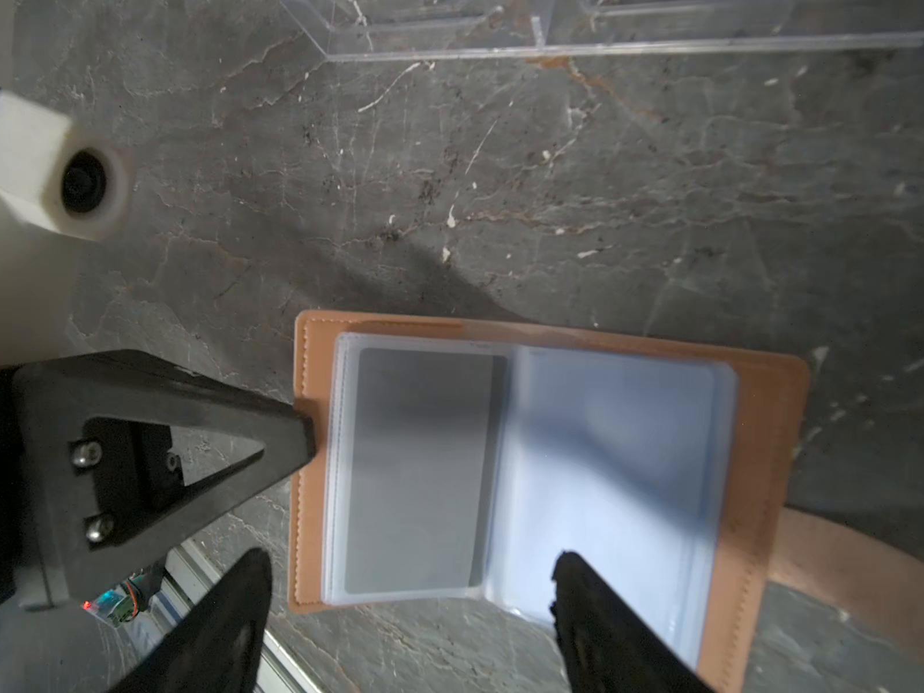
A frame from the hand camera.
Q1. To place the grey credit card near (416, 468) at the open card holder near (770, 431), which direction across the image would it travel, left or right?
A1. right

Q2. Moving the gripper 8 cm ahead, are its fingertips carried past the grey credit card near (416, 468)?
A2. Yes.

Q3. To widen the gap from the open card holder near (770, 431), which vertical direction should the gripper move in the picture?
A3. down

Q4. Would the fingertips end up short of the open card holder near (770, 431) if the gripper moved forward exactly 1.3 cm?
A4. Yes.

